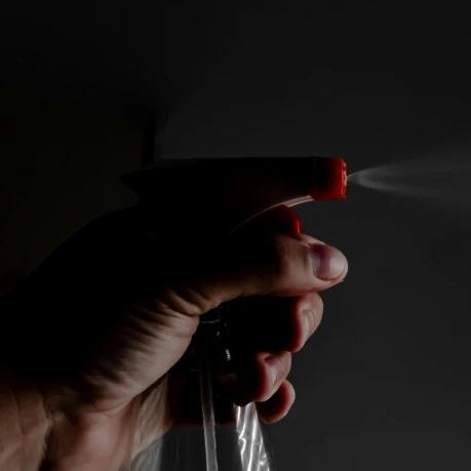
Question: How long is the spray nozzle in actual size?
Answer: About 0.090 meters

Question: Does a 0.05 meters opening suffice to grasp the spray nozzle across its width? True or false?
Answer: True

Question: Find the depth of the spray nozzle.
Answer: About 0.403 meters

